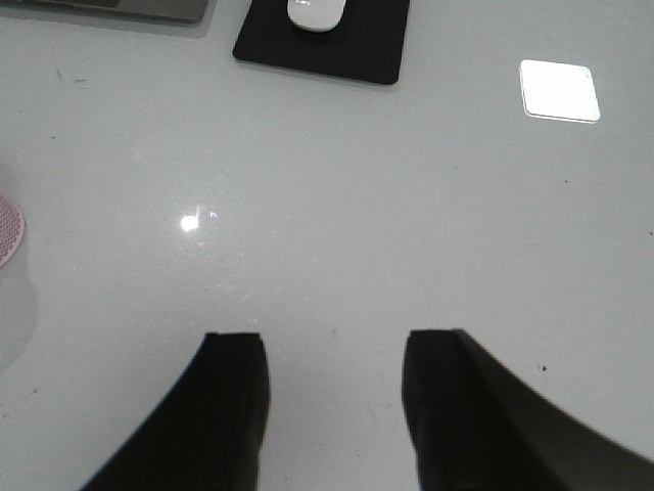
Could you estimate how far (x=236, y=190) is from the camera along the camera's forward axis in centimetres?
41.8

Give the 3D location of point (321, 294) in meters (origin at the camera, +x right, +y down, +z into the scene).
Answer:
(-0.002, 0.045, 0.376)

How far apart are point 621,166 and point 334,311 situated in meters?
0.299

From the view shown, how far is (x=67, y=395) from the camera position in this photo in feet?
1.083

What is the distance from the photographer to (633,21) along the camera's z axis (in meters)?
0.564

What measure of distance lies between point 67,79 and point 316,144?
9.40 inches

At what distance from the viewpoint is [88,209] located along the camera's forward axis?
0.401 m

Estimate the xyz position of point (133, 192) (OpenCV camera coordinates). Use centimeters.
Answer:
(-15.5, -3.3, 41.1)

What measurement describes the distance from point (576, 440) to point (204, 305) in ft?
1.045

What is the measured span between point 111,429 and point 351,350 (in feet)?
0.534

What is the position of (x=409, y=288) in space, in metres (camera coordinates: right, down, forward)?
(0.065, 0.042, 0.383)

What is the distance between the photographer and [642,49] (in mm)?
542

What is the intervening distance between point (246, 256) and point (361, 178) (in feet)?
0.397

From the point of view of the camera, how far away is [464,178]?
0.440 m

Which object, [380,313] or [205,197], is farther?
[205,197]

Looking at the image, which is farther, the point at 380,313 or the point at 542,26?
the point at 542,26

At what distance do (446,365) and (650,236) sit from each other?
0.403 metres

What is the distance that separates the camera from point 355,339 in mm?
360

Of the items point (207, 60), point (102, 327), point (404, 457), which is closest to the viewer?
point (404, 457)

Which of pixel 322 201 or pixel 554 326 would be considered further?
pixel 322 201

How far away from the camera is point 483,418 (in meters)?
0.086

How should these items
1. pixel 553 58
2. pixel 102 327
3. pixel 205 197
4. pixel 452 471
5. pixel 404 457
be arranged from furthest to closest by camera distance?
pixel 553 58 → pixel 205 197 → pixel 102 327 → pixel 404 457 → pixel 452 471

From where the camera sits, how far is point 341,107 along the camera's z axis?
0.473 m
